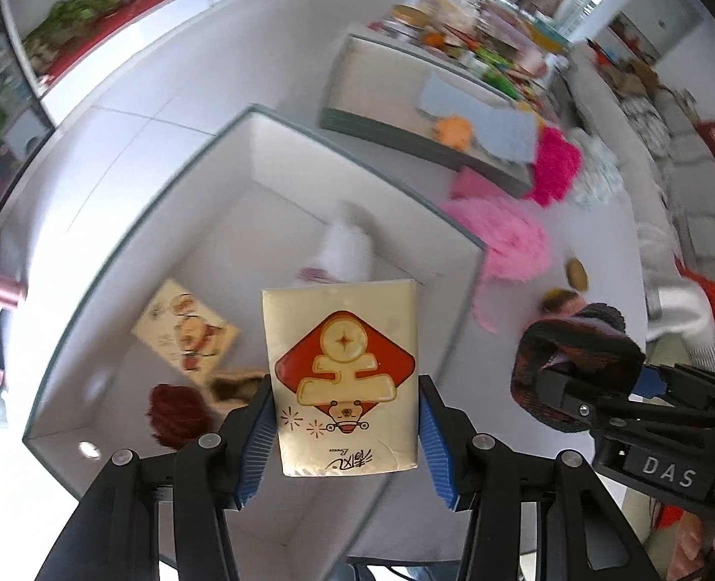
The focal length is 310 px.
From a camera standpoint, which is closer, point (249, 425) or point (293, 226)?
point (249, 425)

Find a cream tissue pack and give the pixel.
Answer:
[342, 371]

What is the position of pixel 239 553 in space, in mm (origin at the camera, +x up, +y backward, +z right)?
(-188, -149, -84)

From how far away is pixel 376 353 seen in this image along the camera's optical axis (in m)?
0.098

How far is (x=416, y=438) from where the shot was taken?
0.331ft

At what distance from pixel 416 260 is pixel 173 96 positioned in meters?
1.267

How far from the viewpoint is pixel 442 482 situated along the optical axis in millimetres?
69

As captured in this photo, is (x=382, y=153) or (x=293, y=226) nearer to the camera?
(x=293, y=226)

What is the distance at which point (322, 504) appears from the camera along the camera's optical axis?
7.65 inches

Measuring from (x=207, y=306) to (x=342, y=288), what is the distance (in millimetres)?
182

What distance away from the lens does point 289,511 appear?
0.204 meters

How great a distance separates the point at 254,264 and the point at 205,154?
109 mm

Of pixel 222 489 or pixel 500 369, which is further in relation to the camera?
pixel 500 369

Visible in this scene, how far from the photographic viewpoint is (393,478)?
0.150 meters

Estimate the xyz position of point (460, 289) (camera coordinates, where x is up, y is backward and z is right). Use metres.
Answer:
(0.001, -0.212, 0.074)

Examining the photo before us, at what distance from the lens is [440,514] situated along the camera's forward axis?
237 mm

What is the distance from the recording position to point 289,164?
0.772ft

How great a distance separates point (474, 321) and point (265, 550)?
0.966 feet

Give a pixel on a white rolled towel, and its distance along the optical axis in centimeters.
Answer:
(344, 250), 22.7 centimeters
